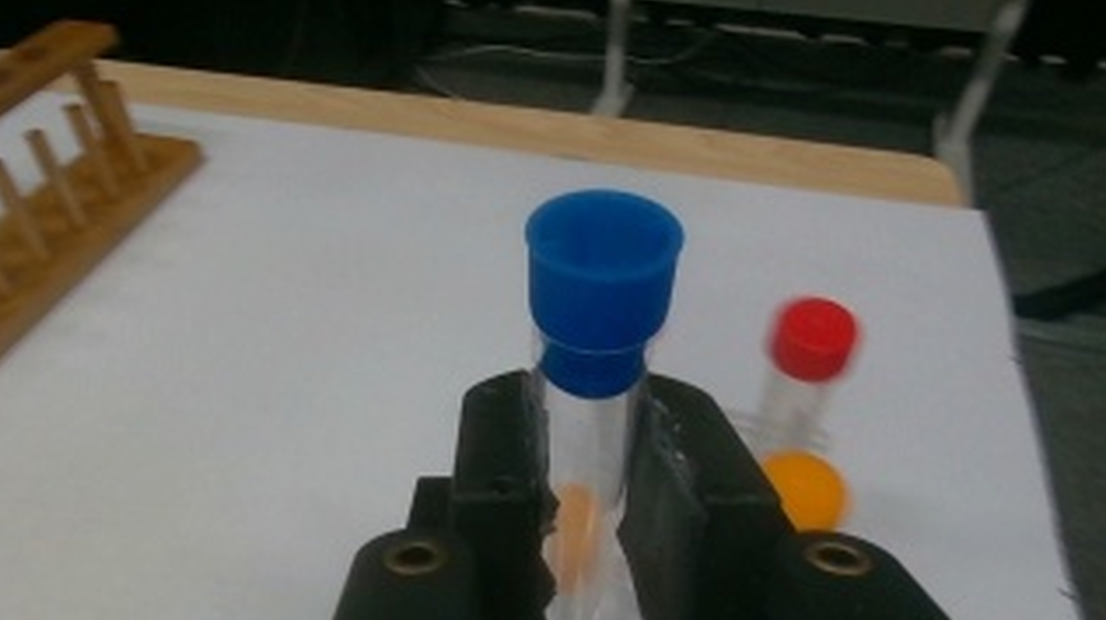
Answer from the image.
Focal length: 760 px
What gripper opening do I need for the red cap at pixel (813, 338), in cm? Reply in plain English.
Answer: To fit around the red cap at pixel (813, 338), the fingers should spread 2.0cm.
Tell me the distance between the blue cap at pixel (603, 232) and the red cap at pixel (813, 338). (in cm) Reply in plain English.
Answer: Measured point to point, the blue cap at pixel (603, 232) and the red cap at pixel (813, 338) are 13.0cm apart.
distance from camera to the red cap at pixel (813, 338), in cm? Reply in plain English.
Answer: The red cap at pixel (813, 338) appears at a camera distance of 18.6cm.
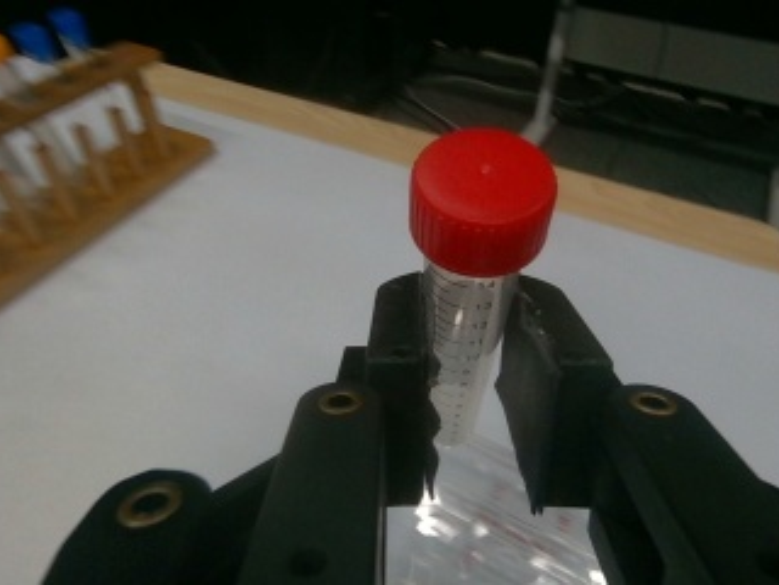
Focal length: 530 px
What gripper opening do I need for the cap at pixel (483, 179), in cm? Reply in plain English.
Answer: To fit around the cap at pixel (483, 179), the fingers should spread 1.6cm.
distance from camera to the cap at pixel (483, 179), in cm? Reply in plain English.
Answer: The cap at pixel (483, 179) appears at a camera distance of 6.2cm.
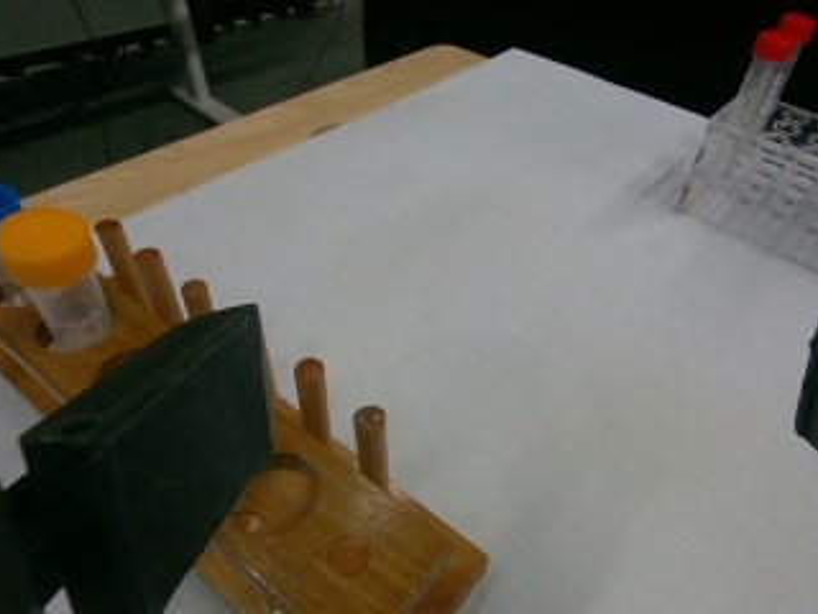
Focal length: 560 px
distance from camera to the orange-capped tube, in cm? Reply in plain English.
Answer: The orange-capped tube appears at a camera distance of 14.1cm.
